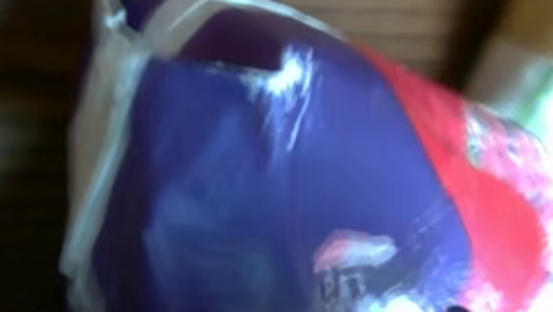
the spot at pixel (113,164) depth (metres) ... 0.079
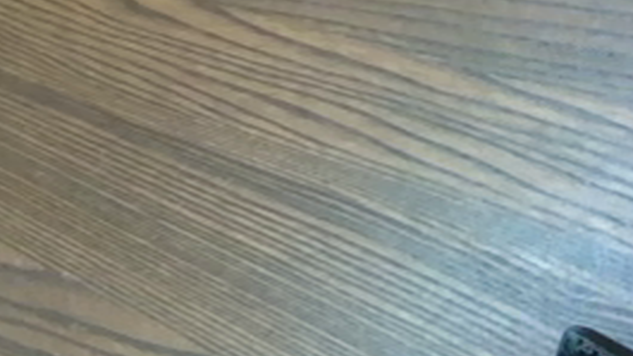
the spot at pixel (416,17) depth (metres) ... 0.368
